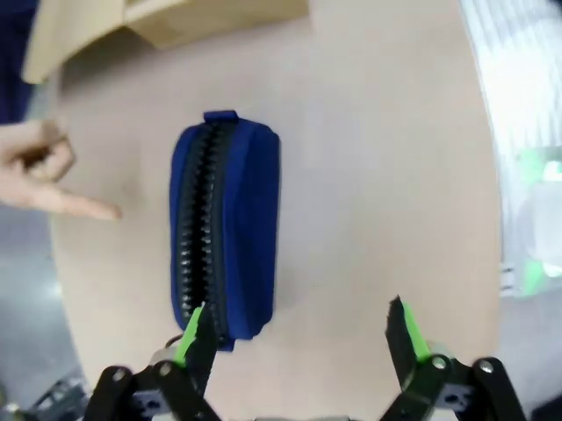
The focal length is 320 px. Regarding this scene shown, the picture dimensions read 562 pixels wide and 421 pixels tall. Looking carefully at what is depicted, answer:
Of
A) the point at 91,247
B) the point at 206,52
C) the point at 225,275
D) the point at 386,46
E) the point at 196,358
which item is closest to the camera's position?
the point at 196,358

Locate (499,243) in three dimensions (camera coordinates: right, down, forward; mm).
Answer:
(236, 31, 289)

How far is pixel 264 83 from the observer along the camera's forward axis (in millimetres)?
323

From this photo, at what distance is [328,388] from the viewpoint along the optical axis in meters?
0.338

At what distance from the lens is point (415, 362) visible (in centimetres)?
9.9

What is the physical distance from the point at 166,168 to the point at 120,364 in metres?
0.292

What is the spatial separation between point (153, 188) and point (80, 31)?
21.8 cm

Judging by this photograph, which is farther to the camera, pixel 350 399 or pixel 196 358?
pixel 350 399

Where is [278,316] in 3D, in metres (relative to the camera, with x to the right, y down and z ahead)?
(-0.003, 0.112, 0.340)

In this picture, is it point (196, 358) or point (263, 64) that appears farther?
point (263, 64)

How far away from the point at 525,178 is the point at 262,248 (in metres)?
0.422

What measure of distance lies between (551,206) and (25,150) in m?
0.608

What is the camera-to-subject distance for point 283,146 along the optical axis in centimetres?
32.4

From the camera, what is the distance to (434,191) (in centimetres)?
30.0

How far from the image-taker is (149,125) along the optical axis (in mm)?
351

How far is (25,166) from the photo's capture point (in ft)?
0.699

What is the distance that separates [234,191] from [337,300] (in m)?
0.169

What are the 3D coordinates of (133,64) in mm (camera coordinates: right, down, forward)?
(-193, -196, 351)

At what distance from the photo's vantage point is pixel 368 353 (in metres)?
0.326

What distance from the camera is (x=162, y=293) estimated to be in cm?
36.4

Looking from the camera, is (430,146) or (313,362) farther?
(313,362)

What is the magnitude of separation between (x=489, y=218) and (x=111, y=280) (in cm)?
46.3

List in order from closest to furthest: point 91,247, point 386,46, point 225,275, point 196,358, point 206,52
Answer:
point 196,358 → point 225,275 → point 386,46 → point 206,52 → point 91,247
